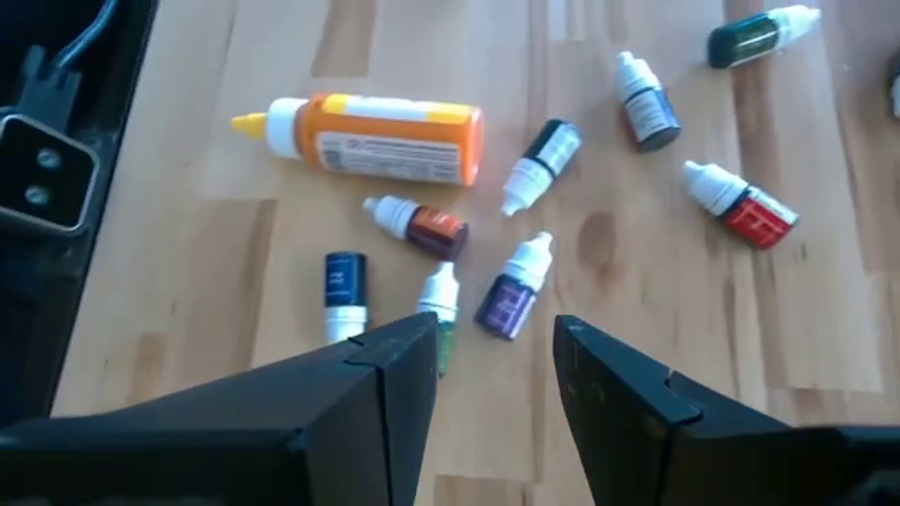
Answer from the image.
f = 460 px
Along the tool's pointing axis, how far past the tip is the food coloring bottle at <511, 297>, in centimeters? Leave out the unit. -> 7.2
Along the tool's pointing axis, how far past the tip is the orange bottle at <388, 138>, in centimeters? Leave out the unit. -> 10.3
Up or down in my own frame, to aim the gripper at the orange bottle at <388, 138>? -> up
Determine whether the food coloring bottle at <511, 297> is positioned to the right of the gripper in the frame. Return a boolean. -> true
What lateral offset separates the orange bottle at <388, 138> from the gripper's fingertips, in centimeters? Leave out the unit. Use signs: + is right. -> -4.0
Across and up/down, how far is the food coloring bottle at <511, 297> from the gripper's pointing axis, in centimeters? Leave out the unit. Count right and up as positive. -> 1.1, -2.5
